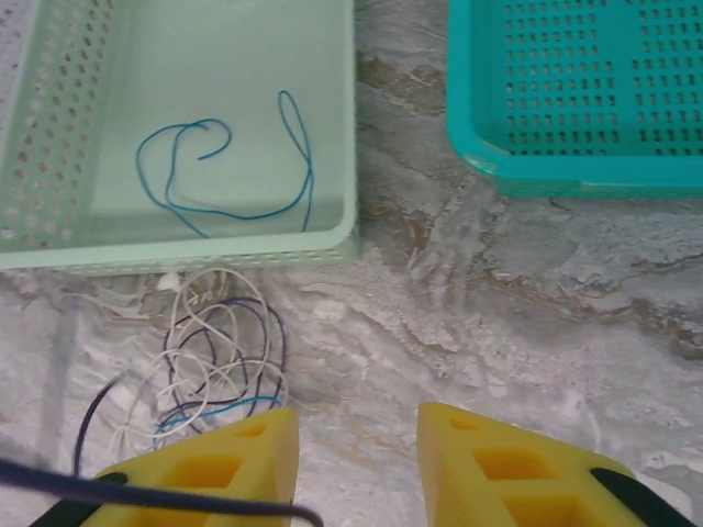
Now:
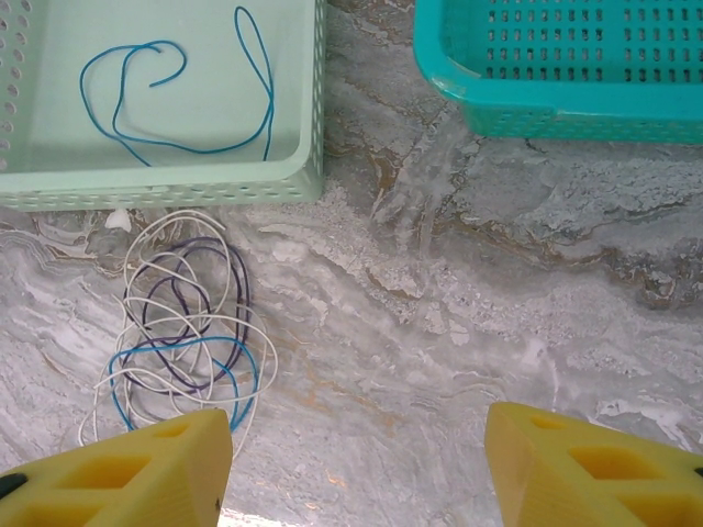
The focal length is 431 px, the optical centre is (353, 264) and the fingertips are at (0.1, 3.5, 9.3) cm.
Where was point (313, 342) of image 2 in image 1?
[355, 397]
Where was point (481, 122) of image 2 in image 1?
[508, 187]
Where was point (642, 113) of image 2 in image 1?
[660, 183]
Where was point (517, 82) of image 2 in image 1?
[542, 157]
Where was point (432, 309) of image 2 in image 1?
[469, 362]
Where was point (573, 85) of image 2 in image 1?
[594, 157]
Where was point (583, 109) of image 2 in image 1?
[605, 180]
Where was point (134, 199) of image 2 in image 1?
[186, 264]
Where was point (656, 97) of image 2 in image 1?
[672, 168]
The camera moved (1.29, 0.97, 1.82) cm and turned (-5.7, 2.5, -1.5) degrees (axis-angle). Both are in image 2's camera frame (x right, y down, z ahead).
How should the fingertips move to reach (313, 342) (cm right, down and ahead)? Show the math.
In image 1: (355, 397)
Lens distortion: small
With the camera's turn undone = (355, 397) rotated by (5.7, -2.5, 1.5) degrees = (334, 351)
Disparity in x = 334 - 313 = 21 px
Pixels from centre = 334 - 353 = -19 px
Depth = (focal length × move right - pixels from centre × move ahead) / disparity = (431 × 1.29 - (-19) × 1.82) / 21 = (555.99 - (-34.58)) / 21 = 590.57 / 21 = 28.1 cm
Right of the camera = (x - centre x) × depth / focal length = (313 - 353) × 28.1 / 431 = -2.6 cm
Down from the camera = (y - centre y) × depth / focal length = (342 - 264) × 28.1 / 431 = 5.1 cm
Offset = (right, down, depth) - fingertips = (-2.6, 5.1, 28.1) - (0.1, 3.5, 9.3) = (-2.7, 1.6, 18.8) cm
If I closed now, would that point be between the fingertips? no
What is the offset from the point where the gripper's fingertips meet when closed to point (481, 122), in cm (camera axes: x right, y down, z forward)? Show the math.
In image 1: (508, 187)
Lens distortion: small
With the camera's turn undone = (508, 187) rotated by (5.7, -2.5, 1.5) degrees = (493, 147)
Disparity in y = 147 - 122 = 25 px
Pixels from centre = 147 - 264 = -117 px
Depth = (focal length × move down - pixels from centre × move ahead) / disparity = (431 × 0.97 - (-117) × 1.82) / 25 = (418.07 - (-212.94)) / 25 = 631.01 / 25 = 25.2 cm
Right of the camera ≈ 7.6 cm
Down from the camera ≈ -8.4 cm
Offset = (right, down, depth) - fingertips = (7.6, -8.4, 25.2) - (0.1, 3.5, 9.3) = (7.5, -11.9, 15.9) cm
If I closed now, would that point be between the fingertips? no
